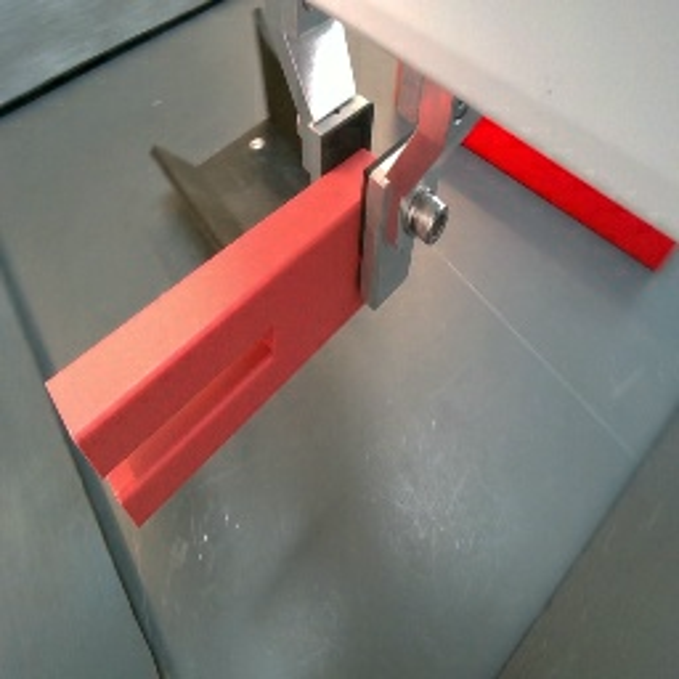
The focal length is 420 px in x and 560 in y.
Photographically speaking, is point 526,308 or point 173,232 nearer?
point 526,308

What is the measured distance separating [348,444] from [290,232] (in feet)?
0.463

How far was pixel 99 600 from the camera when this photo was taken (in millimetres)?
195

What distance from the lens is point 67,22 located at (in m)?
0.387

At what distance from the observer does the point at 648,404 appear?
0.249 m

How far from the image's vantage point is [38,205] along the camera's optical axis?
0.330m

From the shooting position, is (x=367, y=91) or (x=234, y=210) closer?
(x=234, y=210)

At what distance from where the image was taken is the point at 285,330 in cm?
12.9

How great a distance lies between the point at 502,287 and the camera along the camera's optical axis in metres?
0.287

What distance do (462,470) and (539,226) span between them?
16.2 centimetres

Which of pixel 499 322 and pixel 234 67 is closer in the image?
pixel 499 322

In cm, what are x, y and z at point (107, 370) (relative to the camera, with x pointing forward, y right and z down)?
(9.7, -5.3, 0.5)

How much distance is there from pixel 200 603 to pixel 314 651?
61mm

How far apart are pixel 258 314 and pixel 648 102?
90 mm

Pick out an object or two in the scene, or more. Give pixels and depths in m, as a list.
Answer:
- fixture [226,173]: 0.329 m

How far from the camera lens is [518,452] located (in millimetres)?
239

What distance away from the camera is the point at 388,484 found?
23.4cm

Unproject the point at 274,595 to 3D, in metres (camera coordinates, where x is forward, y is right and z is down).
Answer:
(0.212, -0.029, 0.097)
